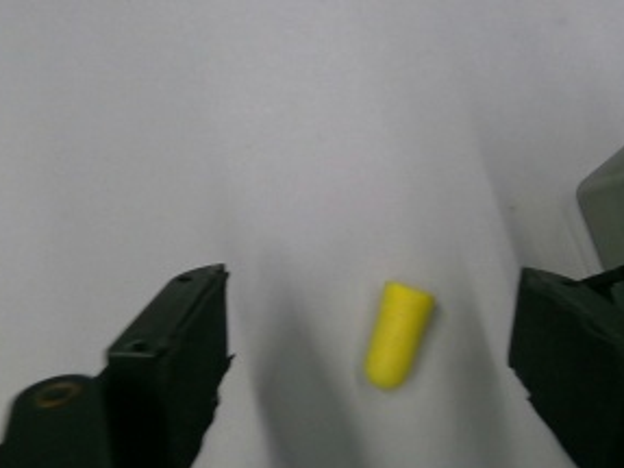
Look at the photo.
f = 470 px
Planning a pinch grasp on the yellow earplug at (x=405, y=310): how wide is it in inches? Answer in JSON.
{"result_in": 0.4}
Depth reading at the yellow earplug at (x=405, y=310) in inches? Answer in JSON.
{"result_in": 4.3}
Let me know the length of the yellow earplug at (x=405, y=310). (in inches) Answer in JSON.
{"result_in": 0.9}
